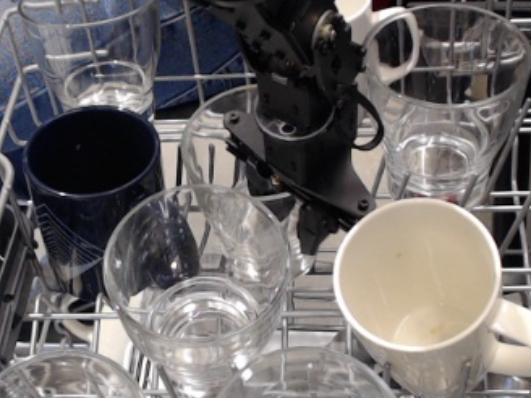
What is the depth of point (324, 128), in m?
0.509
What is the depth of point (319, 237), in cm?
57.1
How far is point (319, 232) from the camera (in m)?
0.564
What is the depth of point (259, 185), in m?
0.581
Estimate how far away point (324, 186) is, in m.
0.541
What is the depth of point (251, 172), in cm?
57.7
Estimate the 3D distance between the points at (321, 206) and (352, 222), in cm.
1.9
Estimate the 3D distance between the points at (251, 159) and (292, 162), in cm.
4.3
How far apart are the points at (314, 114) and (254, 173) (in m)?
0.082
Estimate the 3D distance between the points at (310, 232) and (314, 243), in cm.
1.1
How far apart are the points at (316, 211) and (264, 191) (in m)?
0.051
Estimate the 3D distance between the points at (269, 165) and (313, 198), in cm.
3.5
